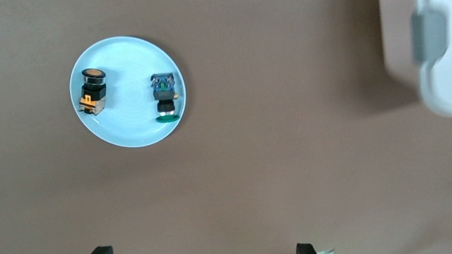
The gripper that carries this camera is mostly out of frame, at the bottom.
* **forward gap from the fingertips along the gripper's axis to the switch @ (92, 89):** 12.7 inches.
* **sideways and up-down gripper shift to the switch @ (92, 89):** Left: 7.8 inches and up: 4.1 inches.
